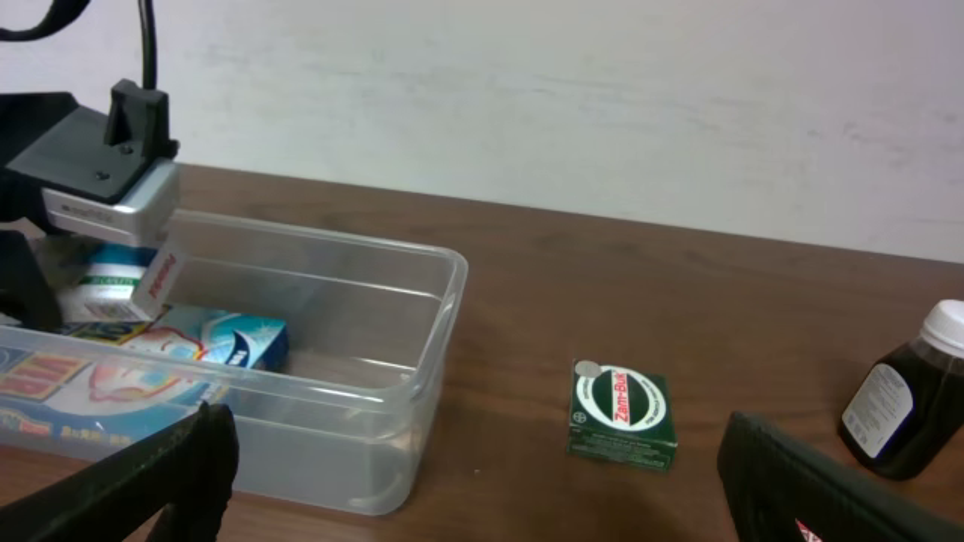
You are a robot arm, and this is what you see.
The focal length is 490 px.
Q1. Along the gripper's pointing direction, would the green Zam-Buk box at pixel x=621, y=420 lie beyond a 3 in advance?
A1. Yes

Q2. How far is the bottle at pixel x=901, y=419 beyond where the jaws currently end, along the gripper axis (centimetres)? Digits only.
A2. 15.1

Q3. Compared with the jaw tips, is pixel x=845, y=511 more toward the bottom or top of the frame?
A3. Bottom

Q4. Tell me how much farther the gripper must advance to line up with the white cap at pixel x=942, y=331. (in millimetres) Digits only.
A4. 158

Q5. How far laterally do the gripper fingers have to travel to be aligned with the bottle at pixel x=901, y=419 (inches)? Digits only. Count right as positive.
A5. 9.7

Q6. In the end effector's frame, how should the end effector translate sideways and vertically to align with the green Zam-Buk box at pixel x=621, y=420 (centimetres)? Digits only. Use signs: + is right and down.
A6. (8.5, 13.2)

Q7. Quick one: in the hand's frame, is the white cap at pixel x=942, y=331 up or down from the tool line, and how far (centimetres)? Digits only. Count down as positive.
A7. 7.1

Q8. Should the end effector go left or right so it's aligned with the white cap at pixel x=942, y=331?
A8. right

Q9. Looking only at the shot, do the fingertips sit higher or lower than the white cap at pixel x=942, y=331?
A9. Lower

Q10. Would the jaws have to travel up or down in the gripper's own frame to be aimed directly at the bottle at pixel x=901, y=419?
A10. down

